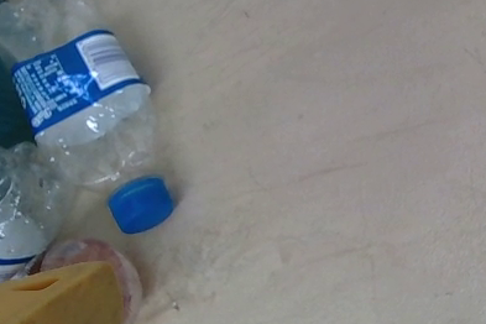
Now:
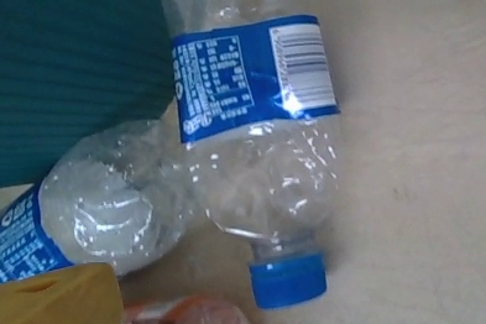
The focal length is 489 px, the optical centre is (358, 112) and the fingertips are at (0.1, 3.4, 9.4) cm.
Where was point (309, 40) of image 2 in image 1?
[106, 43]
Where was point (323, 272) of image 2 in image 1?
[167, 192]
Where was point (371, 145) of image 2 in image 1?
[181, 104]
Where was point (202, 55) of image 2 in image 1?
[32, 71]
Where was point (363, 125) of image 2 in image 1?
[173, 94]
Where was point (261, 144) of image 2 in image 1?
[92, 119]
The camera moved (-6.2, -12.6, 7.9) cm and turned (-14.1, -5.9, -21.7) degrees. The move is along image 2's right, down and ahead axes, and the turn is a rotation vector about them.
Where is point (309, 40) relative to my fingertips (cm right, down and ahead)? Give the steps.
Match in image 1: (106, 43)
Lens distortion: small
With the camera's turn undone = (106, 43) rotated by (14.1, 5.9, 21.7) degrees = (214, -164)
Parallax in y = -164 - 40 = -204 px
Pixels from centre = -164 - 112 = -276 px
Depth = (focal length · move down - pixels from centre · move ahead) / parallax = (489 · (-12.6) - (-276) · 7.9) / (-204) = (-6161.4 - (-2180.4)) / (-204) = -3981 / (-204) = 19.5 cm
Right of the camera = (x - centre x) · depth / focal length = (309 - 358) · 19.5 / 489 = -2.0 cm
Down from the camera = (y - centre y) · depth / focal length = (40 - 112) · 19.5 / 489 = -2.9 cm
From the fingertips = (right, down, depth) - fingertips = (-2.0, -2.9, 19.5) - (0.1, 3.4, 9.4) = (-2.1, -6.3, 10.1) cm
Between the fingers? no
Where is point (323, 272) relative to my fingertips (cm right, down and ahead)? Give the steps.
Match in image 1: (167, 192)
Lens distortion: small
With the camera's turn undone = (167, 192) rotated by (14.1, 5.9, 21.7) degrees = (228, 8)
Parallax in y = 8 - 272 = -264 px
Pixels from centre = 8 - 112 = -104 px
Depth = (focal length · move down - pixels from centre · move ahead) / parallax = (489 · (-12.6) - (-104) · 7.9) / (-264) = (-6161.4 - (-821.6)) / (-264) = -5339.8 / (-264) = 20.2 cm
Right of the camera = (x - centre x) · depth / focal length = (323 - 358) · 20.2 / 489 = -1.4 cm
Down from the camera = (y - centre y) · depth / focal length = (272 - 112) · 20.2 / 489 = 6.6 cm
From the fingertips = (right, down, depth) - fingertips = (-1.4, 6.6, 20.2) - (0.1, 3.4, 9.4) = (-1.5, 3.2, 10.8) cm
Between the fingers? no
